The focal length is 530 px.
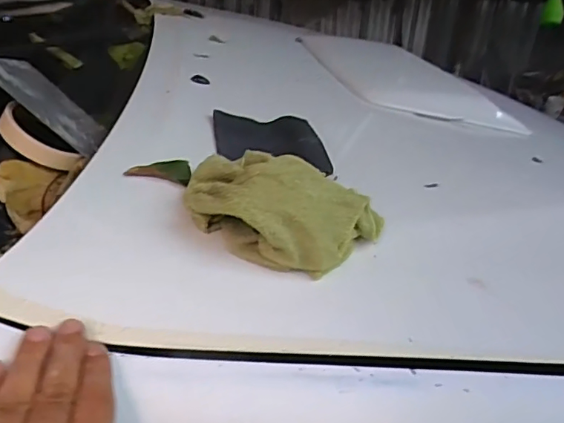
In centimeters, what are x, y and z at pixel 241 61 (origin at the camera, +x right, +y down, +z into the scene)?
(-6.6, -24.5, 85.8)

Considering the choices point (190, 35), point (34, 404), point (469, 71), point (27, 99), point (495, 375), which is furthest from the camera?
point (469, 71)

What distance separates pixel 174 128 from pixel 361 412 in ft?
1.136

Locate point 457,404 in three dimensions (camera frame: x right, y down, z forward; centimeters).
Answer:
(12.0, 13.2, 35.9)

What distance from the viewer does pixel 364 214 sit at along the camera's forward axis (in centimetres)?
43.3

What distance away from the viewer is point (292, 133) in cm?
58.2

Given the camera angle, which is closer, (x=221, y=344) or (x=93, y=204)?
(x=221, y=344)

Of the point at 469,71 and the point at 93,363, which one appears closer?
the point at 93,363

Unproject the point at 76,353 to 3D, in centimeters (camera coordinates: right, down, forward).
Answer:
(-11.2, 7.7, 28.5)

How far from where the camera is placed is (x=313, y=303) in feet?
4.822

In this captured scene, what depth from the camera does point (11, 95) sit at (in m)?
0.493

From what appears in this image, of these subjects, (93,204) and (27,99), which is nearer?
(93,204)

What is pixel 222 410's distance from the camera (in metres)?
0.311

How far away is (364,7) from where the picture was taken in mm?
2312

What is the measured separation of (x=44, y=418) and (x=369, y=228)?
10.91 inches

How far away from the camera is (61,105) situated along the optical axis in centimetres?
55.9

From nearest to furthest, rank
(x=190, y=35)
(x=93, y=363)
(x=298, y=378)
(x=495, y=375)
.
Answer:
1. (x=93, y=363)
2. (x=298, y=378)
3. (x=495, y=375)
4. (x=190, y=35)

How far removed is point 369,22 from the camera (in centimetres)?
236.6

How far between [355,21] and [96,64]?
1797 millimetres

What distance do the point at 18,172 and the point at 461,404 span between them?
40.9 cm

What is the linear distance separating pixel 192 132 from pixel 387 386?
328 mm

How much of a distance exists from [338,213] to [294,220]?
4.6 centimetres

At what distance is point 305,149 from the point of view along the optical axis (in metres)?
0.546
